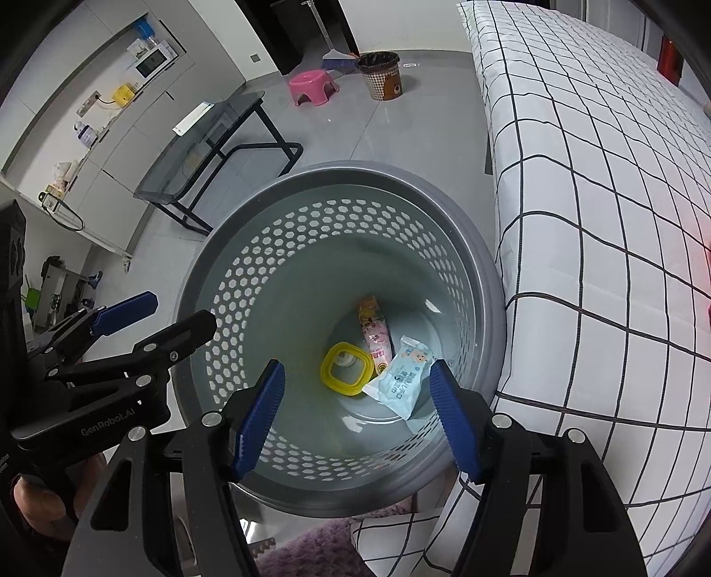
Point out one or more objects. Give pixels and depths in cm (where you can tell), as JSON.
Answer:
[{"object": "grey perforated bin", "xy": [471, 239], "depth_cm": 14.9}, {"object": "light-blue wet-wipe pack", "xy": [400, 381], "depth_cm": 34.2}, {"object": "yellow square ring", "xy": [344, 368]}, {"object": "black-and-white checked cloth", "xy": [600, 199]}, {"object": "pink snack wrapper", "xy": [375, 337], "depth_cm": 40.6}]

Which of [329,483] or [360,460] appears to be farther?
[360,460]

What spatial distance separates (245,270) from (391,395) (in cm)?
23.5

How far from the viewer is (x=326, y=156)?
1.25m

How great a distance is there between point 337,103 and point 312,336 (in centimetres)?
169.1

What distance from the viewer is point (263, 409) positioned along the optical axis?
0.291ft

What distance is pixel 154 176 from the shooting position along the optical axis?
1.02m

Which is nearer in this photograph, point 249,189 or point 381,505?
point 381,505

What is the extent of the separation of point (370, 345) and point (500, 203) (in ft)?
0.95

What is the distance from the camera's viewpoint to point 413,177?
0.578 feet

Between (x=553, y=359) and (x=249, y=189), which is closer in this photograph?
(x=553, y=359)

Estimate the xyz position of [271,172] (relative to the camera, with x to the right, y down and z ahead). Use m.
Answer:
(-0.473, -0.718, 1.329)

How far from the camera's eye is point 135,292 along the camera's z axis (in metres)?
1.44

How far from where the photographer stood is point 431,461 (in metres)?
0.12

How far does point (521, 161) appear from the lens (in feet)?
0.44

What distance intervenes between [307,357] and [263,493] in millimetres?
264

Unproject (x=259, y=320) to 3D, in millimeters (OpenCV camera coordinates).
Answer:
(-114, 20, 306)

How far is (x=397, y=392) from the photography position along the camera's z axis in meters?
0.34
